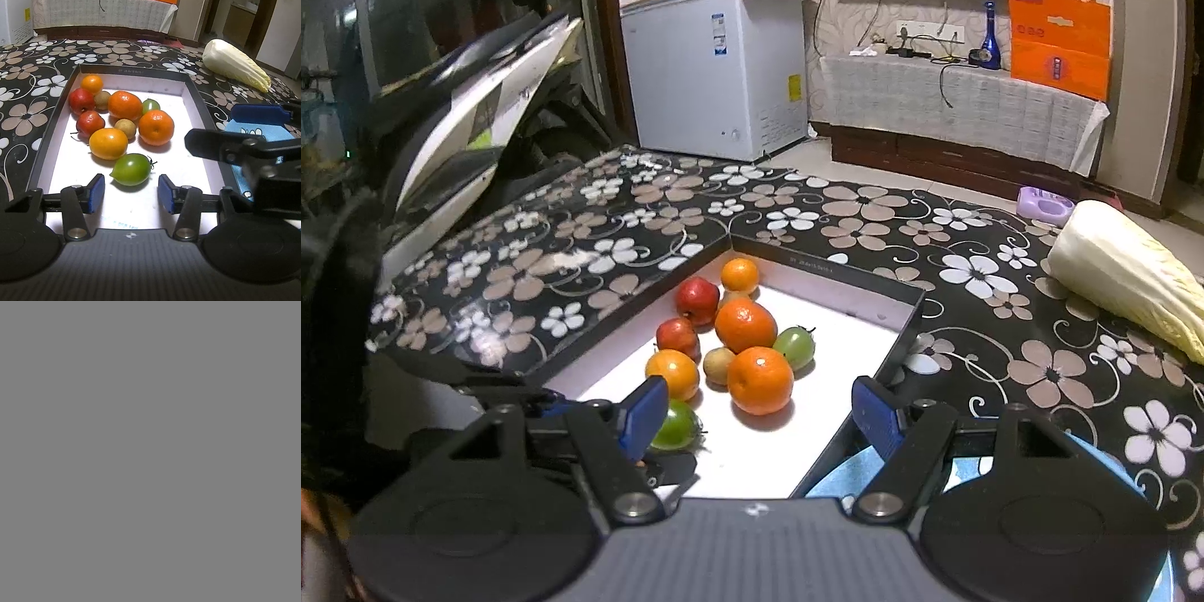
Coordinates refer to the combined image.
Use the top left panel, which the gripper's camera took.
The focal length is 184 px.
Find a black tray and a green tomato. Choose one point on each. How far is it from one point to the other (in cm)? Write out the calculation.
Black tray: pixel (43, 143), depth ≈ 15.2 cm
Green tomato: pixel (131, 169), depth ≈ 16.0 cm
Gap in the image plane ≈ 8.2 cm
Depth gap = 16.0 - 15.2 = 0.8 cm
Distance = √(gap in the image plane² + depth gap²) = √(8.2² + 0.8²) = 8.2 cm
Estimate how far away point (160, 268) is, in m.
0.044
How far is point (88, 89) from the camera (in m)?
0.247
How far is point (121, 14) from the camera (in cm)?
137.7
